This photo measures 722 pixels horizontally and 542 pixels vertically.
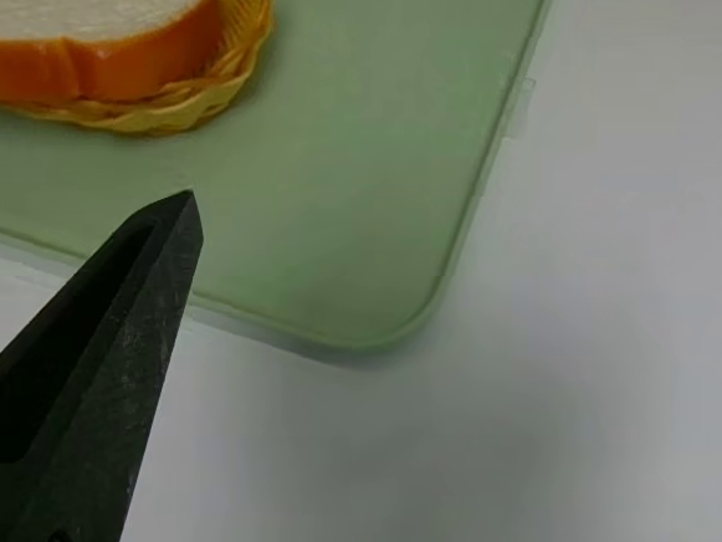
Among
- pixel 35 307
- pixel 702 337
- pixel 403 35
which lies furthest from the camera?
pixel 403 35

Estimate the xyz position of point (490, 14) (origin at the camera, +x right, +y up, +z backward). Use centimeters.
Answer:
(5.7, 11.2, -34.5)

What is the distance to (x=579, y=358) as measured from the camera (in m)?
0.279

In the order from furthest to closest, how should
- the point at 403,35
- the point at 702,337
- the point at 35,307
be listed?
1. the point at 403,35
2. the point at 35,307
3. the point at 702,337

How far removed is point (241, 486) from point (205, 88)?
0.143 meters

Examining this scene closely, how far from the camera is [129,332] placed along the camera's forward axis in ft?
0.309

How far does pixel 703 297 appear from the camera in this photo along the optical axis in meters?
0.281

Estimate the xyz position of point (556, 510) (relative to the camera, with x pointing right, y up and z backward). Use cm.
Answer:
(6.4, -7.8, -26.1)

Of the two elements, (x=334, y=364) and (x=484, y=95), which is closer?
(x=334, y=364)

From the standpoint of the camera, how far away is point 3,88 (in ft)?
0.905

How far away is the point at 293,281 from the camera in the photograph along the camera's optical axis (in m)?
0.309

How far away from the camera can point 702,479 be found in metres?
0.256

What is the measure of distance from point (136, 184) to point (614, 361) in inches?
7.96

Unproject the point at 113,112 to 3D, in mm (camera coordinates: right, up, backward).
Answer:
(-89, 58, -301)

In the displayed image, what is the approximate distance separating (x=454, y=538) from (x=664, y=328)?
10.3cm

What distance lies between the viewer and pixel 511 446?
272mm

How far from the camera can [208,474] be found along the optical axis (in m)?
0.287

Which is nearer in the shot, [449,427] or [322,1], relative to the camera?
[449,427]

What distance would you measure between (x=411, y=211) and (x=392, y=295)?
0.035 meters

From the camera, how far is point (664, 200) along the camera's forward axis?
298 mm

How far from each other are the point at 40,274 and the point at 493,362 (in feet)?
0.598

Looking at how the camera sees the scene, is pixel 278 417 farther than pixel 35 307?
No

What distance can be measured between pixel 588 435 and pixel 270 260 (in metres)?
0.134
